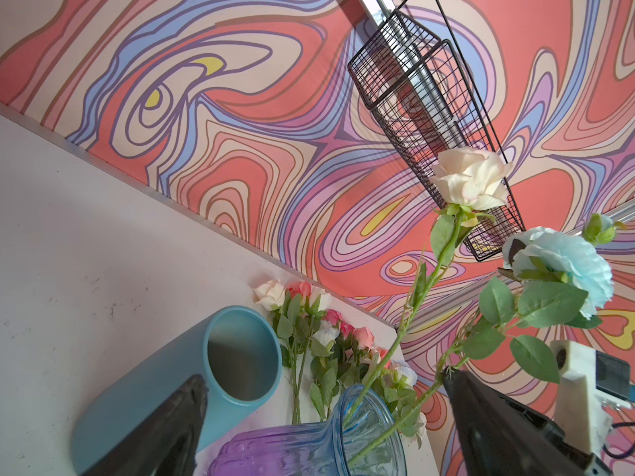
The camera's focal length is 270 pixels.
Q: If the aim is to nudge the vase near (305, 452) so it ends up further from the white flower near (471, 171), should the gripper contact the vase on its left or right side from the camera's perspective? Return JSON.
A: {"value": "right"}
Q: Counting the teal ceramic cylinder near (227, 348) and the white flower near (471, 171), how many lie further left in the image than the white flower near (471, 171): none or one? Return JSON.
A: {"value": "one"}
